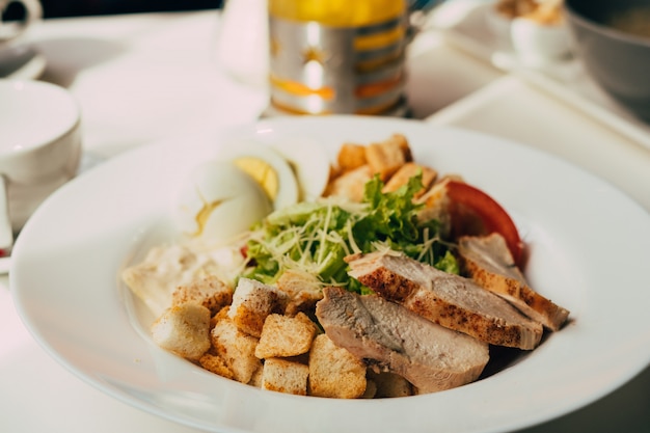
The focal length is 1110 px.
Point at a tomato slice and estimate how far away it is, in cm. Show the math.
Pixel: (482, 217)
Edges: (447, 188), (522, 249)
Span in the image = √((522 - 447)² + (249 - 188)²) = 97 px
Actual span ≈ 4.9 cm
Distance from the camera = focal length × actual span / span in the image = 1110 × 4.9 / 97 = 56.1 cm
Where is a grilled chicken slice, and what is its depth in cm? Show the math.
Pixel: (445, 299)
Edges: (346, 258), (539, 339)
Span in the image = √((539 - 346)² + (339 - 258)²) = 209 px
Actual span ≈ 9.1 cm
Distance from the camera = focal length × actual span / span in the image = 1110 × 9.1 / 209 = 48.3 cm
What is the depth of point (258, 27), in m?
0.735
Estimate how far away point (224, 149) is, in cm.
59.4
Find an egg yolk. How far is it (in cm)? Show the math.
Pixel: (261, 173)
Edges: (241, 157), (277, 190)
Span in the image = √((277 - 241)² + (190 - 157)²) = 49 px
Actual span ≈ 2.6 cm
Distance from the camera = focal length × actual span / span in the image = 1110 × 2.6 / 49 = 58.9 cm
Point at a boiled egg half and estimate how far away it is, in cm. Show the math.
Pixel: (220, 201)
Edges: (177, 208), (267, 195)
Span in the image = √((267 - 177)² + (208 - 195)²) = 91 px
Actual span ≈ 4.7 cm
Distance from the camera = focal length × actual span / span in the image = 1110 × 4.7 / 91 = 57.3 cm
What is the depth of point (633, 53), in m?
0.628
